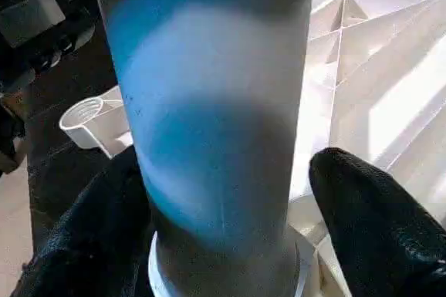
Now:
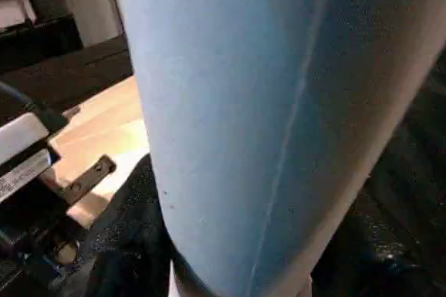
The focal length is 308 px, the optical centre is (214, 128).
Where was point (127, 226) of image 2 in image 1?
on the gripper
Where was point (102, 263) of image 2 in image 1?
on the gripper
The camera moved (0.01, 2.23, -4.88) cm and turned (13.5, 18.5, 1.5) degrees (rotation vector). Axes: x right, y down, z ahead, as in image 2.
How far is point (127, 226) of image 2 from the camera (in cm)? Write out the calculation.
Match in image 1: it moves with the camera, so can't triangulate
Depth by eye ≈ 6.9 cm
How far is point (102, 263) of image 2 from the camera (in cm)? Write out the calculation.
Match in image 1: it moves with the camera, so can't triangulate
Depth by eye ≈ 6.1 cm
